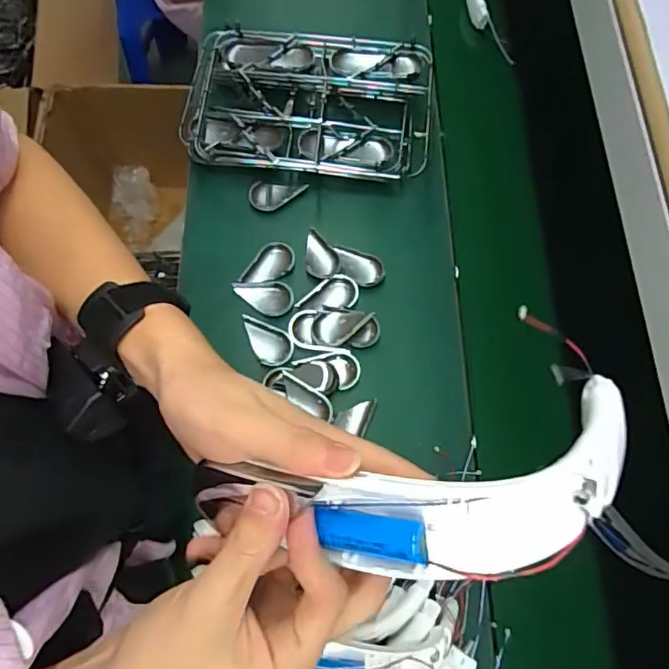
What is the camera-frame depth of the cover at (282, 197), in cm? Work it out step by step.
Edge pixels: (249, 187), (305, 191)
True size parallel to the image plane ≈ 8.3 cm
Size in the image = √((305 − 249)² + (191 − 187)²) = 56 px
Focal length ≈ 540 px
Distance from the camera = focal length × true size ÷ size in the image = 540 × 8.3 ÷ 56 = 80.0 cm
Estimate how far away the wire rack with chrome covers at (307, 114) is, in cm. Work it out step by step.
Edge pixels: (188, 95), (431, 114)
True size parallel to the image plane ≈ 36.3 cm
Size in the image = √((431 − 188)² + (114 − 95)²) = 244 px
Distance from the camera = focal length × true size ÷ size in the image = 540 × 36.3 ÷ 244 = 80.3 cm
